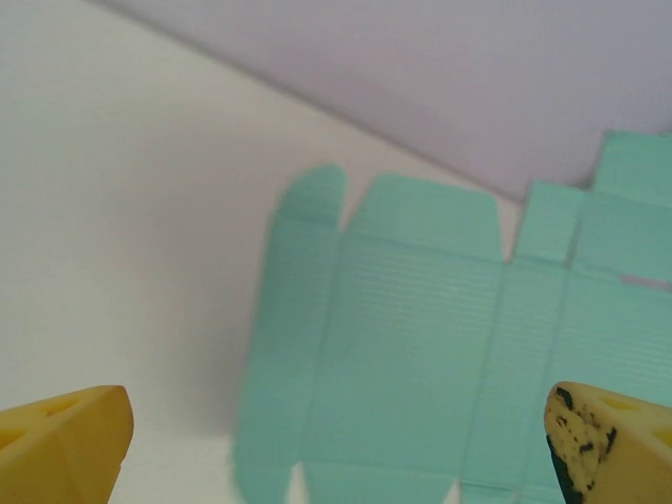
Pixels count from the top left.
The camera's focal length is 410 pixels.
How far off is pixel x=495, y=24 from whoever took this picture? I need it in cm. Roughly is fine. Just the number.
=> 49
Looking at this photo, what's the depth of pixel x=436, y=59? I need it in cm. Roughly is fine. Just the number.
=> 52
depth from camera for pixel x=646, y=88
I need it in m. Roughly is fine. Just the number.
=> 0.61
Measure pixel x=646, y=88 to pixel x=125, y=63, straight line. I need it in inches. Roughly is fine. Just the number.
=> 28
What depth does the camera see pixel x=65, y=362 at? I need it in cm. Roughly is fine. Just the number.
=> 27
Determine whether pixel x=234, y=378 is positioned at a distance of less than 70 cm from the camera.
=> Yes
